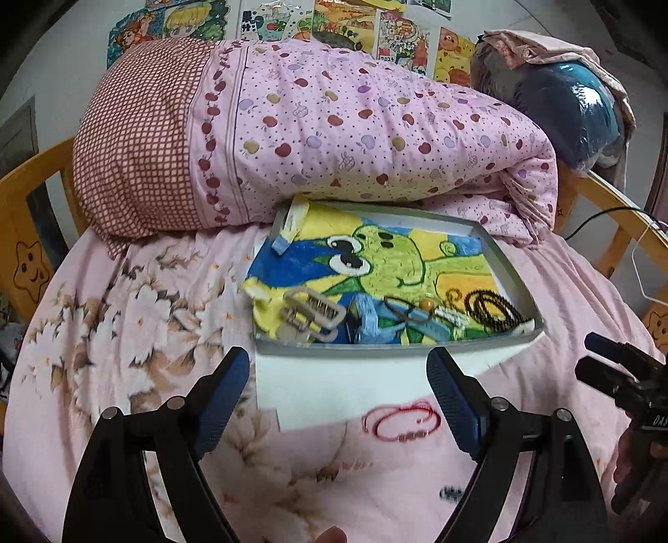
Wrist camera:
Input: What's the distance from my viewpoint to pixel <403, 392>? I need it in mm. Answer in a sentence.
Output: The depth of pixel <403, 392> is 216 mm.
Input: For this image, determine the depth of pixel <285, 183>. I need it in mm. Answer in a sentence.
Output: The distance from the camera to pixel <285, 183> is 311 mm.
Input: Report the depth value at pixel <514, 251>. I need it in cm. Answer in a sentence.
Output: Pixel <514, 251> lies at roughly 40.8 cm from the camera.
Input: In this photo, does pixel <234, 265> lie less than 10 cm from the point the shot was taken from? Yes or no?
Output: no
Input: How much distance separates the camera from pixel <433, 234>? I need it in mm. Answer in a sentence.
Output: Measured from the camera, pixel <433, 234> is 405 mm away.
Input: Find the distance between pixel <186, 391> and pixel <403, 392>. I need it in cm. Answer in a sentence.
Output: Pixel <186, 391> and pixel <403, 392> are 20.0 cm apart.
